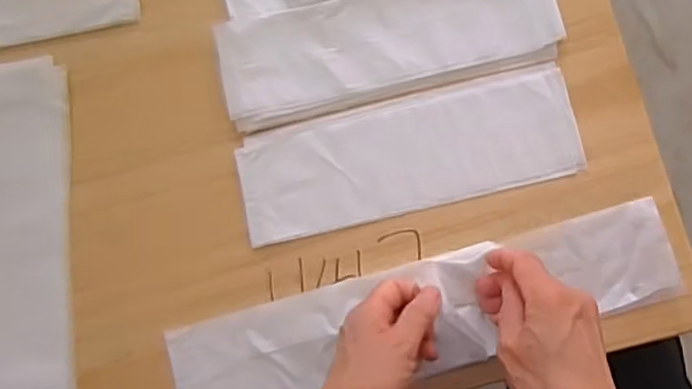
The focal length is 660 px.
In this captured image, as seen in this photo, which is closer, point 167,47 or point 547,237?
point 547,237

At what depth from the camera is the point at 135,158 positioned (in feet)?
1.693

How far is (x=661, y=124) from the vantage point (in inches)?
36.91

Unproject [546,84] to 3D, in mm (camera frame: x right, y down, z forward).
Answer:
(155, -84, 487)

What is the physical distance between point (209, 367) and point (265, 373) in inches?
1.57

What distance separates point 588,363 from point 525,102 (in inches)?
8.10

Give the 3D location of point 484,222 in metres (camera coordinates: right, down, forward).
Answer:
(0.106, 0.020, 0.487)

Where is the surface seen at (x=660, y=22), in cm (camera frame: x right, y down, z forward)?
(47.5, -25.9, 93.4)

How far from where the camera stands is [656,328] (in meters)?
0.453

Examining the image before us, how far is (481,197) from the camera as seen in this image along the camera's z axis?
487 millimetres

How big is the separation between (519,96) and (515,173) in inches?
2.35

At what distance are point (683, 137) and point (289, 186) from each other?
27.35 inches

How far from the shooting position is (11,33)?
0.524 metres

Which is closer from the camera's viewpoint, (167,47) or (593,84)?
(593,84)

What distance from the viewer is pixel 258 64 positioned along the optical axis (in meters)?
0.506

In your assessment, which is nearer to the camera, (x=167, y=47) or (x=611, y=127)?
(x=611, y=127)

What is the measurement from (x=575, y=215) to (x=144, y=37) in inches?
14.17

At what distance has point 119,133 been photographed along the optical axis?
517 mm

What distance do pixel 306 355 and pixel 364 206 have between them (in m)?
0.115

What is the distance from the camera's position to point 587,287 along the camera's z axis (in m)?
0.467

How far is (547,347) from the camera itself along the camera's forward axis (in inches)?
14.44
